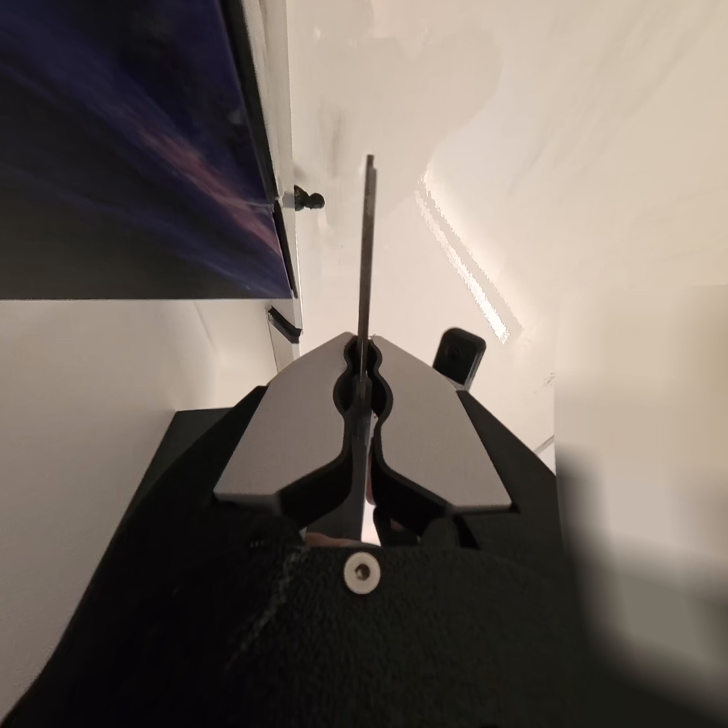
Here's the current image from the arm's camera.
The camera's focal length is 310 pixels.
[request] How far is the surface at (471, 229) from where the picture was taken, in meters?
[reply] 0.566
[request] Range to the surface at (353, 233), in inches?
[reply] 21.4
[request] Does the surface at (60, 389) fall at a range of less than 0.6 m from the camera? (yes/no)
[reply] yes
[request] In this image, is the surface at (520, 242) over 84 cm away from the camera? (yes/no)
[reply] no
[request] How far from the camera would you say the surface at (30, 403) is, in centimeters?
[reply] 24.4
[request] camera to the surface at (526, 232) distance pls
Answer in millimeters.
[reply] 590
